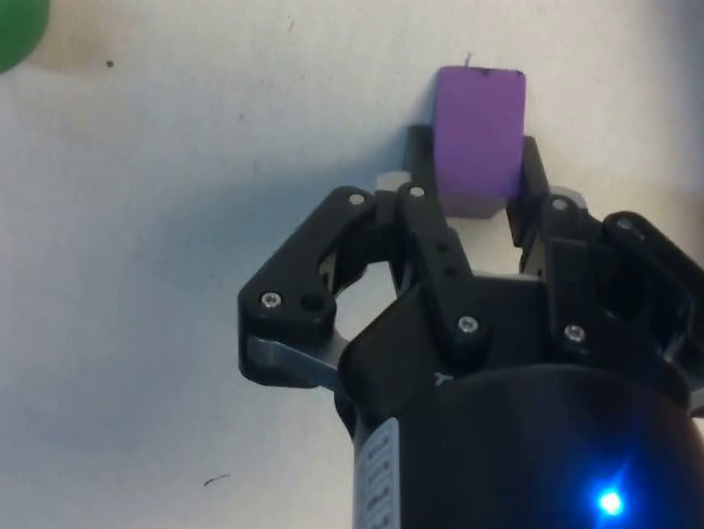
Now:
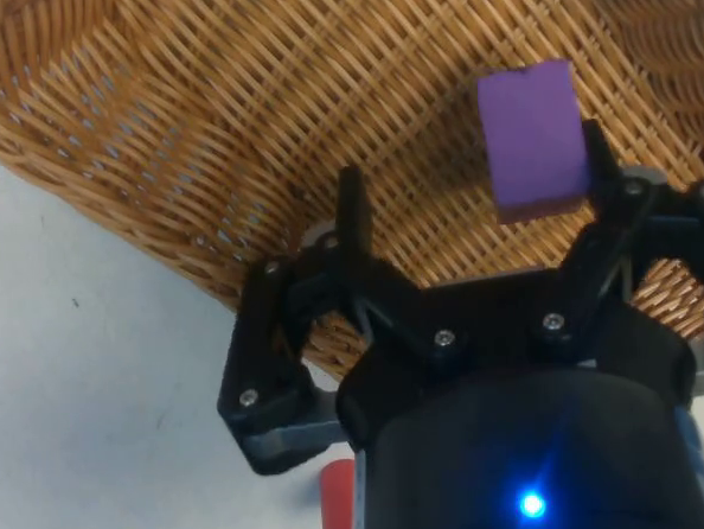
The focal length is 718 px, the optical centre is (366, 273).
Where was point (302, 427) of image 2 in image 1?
moved
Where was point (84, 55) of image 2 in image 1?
out of view
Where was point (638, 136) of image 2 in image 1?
out of view
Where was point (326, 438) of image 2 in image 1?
on the gripper
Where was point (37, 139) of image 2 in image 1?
out of view
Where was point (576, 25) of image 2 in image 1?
out of view
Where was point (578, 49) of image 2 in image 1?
out of view
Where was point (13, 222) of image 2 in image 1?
out of view
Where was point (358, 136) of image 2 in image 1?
out of view
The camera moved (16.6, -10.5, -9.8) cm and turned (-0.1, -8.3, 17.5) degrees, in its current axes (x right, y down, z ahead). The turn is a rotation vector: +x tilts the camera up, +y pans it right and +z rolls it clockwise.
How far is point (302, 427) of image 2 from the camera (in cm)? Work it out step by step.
Match in image 1: it moved, so can't triangulate
Depth ~ 14.9 cm
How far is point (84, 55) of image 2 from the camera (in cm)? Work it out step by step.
Match in image 1: out of view, so can't triangulate
Depth ~ 23.0 cm
